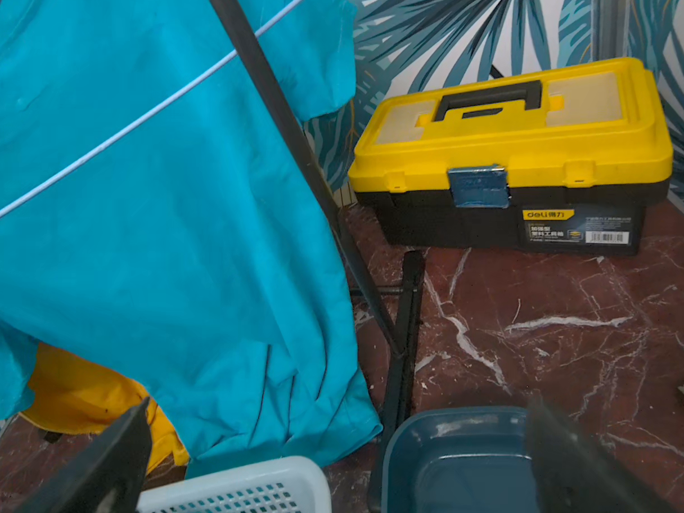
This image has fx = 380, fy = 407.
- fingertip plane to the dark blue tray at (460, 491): 14.9 cm
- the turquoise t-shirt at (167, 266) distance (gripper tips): 33.9 cm
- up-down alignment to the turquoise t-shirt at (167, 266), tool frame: Down 13.6 cm
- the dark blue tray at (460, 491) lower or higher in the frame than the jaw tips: Lower
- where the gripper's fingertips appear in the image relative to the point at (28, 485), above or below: Above
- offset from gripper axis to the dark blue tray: Right 11.7 cm / down 30.1 cm
